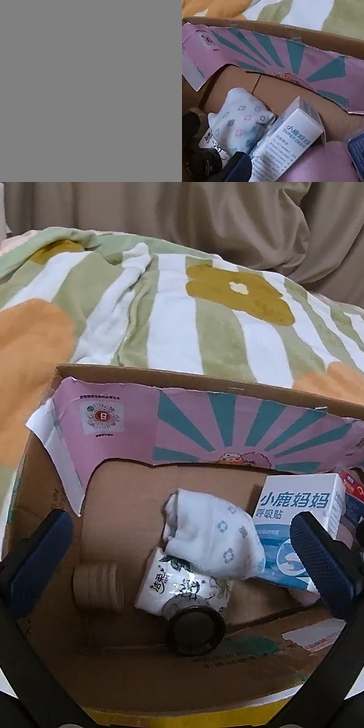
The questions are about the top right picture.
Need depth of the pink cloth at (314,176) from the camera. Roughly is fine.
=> Approximately 147 mm.
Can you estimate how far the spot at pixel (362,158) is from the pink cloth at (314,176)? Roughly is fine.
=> Approximately 42 mm.
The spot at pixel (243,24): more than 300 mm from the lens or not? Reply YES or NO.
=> NO.
